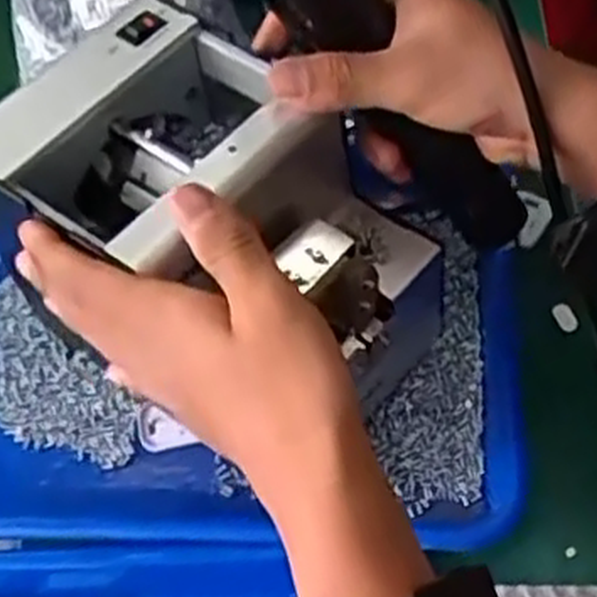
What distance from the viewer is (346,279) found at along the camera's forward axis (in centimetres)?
44.4

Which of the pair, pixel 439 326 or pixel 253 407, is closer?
pixel 253 407

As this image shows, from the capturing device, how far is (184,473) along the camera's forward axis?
1.656 feet

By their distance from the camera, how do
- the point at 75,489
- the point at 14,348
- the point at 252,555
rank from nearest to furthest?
the point at 252,555, the point at 75,489, the point at 14,348

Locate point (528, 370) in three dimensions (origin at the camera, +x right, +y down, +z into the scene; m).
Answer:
(0.122, 0.038, 0.518)

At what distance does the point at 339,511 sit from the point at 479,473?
0.165m

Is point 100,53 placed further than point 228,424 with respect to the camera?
Yes

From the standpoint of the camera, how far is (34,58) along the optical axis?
604 millimetres

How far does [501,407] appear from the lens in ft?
1.660

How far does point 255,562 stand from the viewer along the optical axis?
0.453 metres

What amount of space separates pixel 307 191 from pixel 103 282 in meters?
0.133

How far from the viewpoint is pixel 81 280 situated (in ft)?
1.279

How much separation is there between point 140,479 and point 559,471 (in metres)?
0.212

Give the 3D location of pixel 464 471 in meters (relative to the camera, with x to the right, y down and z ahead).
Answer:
(0.083, 0.086, 0.485)

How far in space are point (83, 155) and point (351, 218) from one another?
0.413 ft

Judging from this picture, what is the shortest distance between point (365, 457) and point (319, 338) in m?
0.045

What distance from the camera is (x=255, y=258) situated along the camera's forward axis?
1.202 ft

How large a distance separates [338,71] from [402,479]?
0.198 m

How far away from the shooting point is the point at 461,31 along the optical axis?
42.8cm

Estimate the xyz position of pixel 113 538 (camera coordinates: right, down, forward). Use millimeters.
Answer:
(-84, 110, 457)

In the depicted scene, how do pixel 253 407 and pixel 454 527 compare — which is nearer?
pixel 253 407

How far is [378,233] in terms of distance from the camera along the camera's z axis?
469 mm

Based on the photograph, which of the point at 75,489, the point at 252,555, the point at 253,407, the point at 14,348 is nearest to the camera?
the point at 253,407
